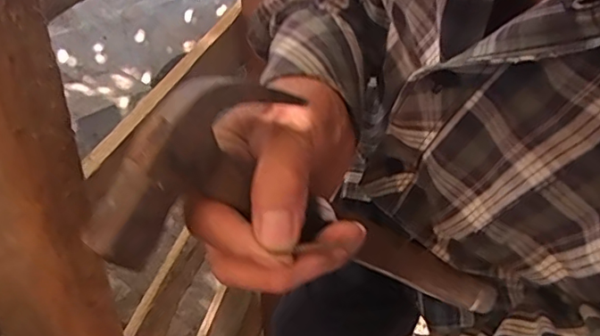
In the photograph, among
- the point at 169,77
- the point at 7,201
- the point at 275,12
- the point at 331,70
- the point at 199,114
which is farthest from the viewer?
the point at 169,77

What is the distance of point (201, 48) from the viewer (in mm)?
590

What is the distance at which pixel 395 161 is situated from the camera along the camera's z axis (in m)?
0.338

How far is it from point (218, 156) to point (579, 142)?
0.482 feet

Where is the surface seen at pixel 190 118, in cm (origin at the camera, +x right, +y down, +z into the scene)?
(-4.6, -2.0, 22.1)

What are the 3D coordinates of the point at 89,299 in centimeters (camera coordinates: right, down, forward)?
(-12.5, 7.8, 31.5)

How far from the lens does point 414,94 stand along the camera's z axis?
0.877ft

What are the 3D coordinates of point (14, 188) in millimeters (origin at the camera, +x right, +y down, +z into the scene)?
(-133, 10, 248)

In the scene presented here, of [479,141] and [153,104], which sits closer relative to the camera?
[479,141]

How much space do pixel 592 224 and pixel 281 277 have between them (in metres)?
0.136

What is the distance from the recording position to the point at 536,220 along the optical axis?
24.6 cm

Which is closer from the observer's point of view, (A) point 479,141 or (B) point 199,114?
(B) point 199,114

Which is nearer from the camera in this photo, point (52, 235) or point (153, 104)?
point (52, 235)

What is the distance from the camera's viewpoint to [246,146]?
267 mm

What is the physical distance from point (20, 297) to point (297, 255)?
16.8 centimetres

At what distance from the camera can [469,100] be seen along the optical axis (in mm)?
251

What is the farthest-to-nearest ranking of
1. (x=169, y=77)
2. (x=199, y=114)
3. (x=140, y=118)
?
(x=169, y=77) → (x=140, y=118) → (x=199, y=114)

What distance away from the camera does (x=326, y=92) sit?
28.8 cm

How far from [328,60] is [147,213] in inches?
5.47

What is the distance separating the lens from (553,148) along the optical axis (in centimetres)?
21.4

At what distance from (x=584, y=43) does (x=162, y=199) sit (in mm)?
165

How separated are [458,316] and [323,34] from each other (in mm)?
310

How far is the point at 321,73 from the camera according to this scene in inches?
11.47
